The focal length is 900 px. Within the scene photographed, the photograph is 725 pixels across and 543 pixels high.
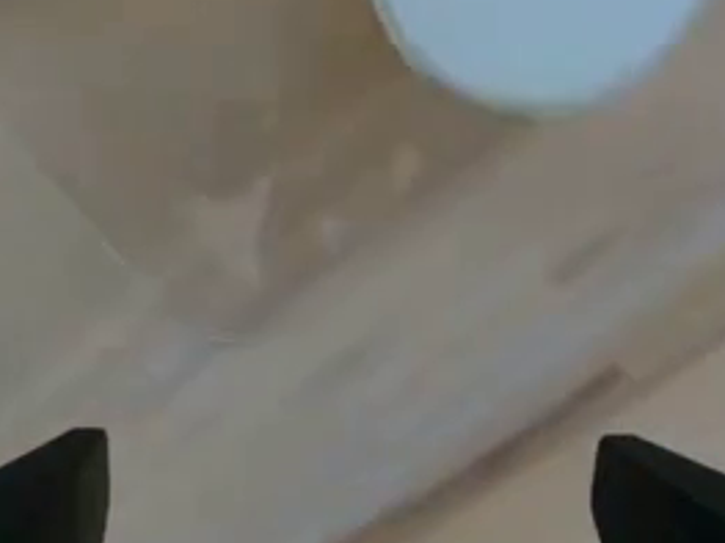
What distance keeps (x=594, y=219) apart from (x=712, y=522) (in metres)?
0.122

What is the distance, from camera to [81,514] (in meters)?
0.091

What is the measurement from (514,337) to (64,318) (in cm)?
10.5

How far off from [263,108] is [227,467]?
0.265ft

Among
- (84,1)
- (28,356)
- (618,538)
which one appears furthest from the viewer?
(28,356)

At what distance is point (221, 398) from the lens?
21.1 cm

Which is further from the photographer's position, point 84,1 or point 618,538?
point 84,1

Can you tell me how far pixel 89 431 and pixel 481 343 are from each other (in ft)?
0.399

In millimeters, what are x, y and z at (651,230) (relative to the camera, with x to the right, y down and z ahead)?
(62, -9, 202)

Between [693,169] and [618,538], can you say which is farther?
[693,169]

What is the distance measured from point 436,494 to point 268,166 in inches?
3.29

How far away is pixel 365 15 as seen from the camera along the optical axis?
0.624ft

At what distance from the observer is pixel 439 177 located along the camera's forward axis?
0.651ft

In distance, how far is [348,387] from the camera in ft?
0.691

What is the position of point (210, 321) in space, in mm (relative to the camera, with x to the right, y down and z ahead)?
(-36, 12, 207)

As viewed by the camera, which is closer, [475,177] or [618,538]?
[618,538]

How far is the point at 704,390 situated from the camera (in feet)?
0.677

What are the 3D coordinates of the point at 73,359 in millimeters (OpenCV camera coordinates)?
(-70, 21, 209)

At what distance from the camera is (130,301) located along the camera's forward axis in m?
0.206

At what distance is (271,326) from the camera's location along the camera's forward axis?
20.7cm

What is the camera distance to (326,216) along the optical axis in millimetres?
201

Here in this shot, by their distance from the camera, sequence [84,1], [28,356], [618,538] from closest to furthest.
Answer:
[618,538] → [84,1] → [28,356]

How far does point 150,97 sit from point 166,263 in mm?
37
